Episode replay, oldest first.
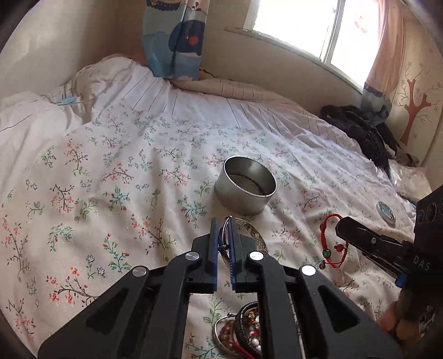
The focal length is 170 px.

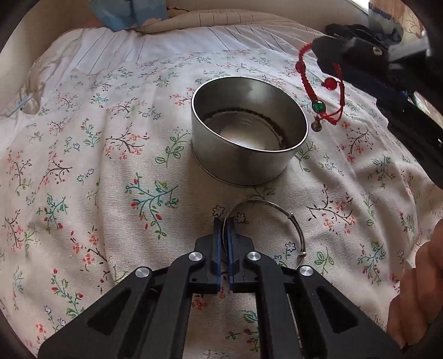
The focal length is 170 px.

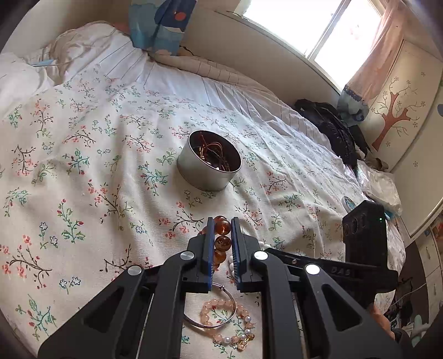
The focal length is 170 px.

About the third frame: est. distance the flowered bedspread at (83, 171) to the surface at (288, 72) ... 126.3 centimetres
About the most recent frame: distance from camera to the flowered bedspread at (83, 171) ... 16.9 centimetres
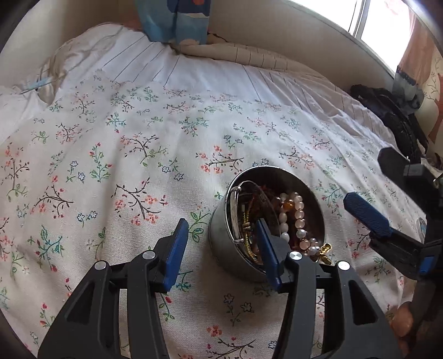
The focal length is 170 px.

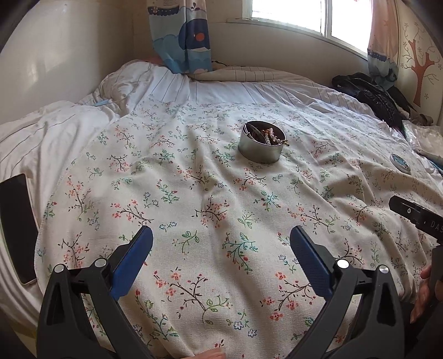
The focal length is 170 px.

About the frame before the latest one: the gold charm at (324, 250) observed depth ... 11.1 centimetres
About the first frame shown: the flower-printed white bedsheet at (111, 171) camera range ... 24.4 centimetres
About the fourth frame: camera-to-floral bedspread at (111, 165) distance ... 17.7 centimetres
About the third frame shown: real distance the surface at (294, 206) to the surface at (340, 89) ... 149.3 centimetres
